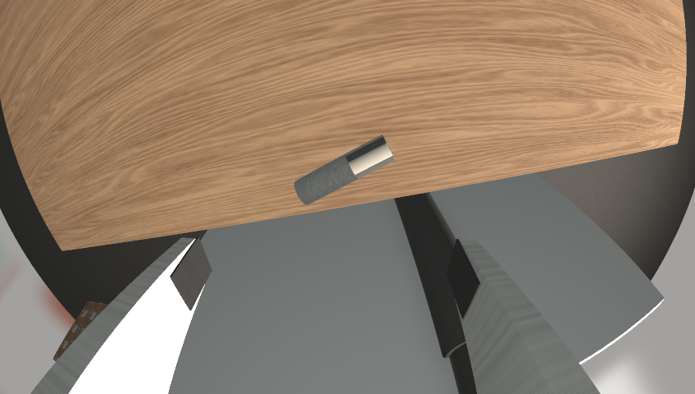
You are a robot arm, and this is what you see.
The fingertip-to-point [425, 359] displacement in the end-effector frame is 11cm to the right, 27cm down and 9cm forward.
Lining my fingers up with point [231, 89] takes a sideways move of 7cm to the left.
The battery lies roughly 8cm from the fingertips.
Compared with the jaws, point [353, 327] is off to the right.
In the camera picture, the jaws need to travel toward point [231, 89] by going up.
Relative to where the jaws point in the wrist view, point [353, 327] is 29cm down.
